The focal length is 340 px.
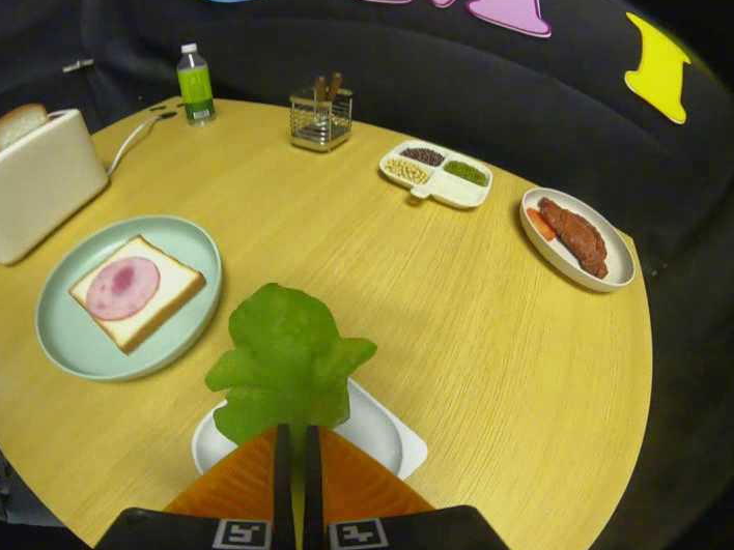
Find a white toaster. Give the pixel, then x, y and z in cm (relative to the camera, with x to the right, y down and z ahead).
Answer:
(30, 186), at (-40.6, -14.4, 25.1)

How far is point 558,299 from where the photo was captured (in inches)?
13.55

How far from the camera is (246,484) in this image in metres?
0.085

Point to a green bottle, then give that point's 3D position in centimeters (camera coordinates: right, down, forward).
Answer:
(195, 85), at (-30.5, -43.7, 50.0)

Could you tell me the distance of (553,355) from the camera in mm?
293

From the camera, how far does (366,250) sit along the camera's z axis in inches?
14.29

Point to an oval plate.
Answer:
(611,269)

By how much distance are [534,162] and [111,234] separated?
0.695m

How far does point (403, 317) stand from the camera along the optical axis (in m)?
0.305

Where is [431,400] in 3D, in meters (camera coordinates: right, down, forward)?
(0.055, 0.112, 0.251)

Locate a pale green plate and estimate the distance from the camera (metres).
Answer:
(72, 342), 0.215 metres

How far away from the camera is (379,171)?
0.482 metres

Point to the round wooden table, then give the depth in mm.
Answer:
(481,357), 284 mm

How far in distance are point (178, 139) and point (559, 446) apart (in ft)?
2.516

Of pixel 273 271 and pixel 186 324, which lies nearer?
pixel 186 324

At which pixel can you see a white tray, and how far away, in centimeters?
(383, 430), 20.9 centimeters

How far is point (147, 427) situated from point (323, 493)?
0.198 meters

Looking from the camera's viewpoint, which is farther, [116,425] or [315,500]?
[116,425]

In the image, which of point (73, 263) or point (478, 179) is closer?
point (73, 263)

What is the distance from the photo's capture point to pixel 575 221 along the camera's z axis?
41.9 centimetres

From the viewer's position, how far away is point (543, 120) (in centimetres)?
49.4

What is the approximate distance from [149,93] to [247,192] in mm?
849

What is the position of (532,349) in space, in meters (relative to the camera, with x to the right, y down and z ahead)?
(0.164, 0.078, 0.296)
